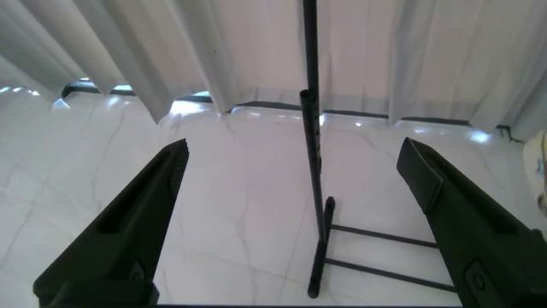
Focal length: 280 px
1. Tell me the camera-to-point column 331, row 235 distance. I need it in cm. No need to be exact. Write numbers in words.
One hundred eleven centimetres.
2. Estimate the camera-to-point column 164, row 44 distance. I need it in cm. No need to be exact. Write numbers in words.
One hundred fifty-two centimetres.
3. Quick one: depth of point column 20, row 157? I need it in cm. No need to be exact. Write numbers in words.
One hundred seventy-five centimetres.
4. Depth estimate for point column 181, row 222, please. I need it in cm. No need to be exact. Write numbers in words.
One hundred twenty-six centimetres.
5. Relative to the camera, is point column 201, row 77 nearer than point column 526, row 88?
Nope.
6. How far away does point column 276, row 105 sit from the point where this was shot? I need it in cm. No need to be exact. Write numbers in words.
One hundred sixty-two centimetres.
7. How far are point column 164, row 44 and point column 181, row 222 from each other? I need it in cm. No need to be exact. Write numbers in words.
Ninety-seven centimetres.
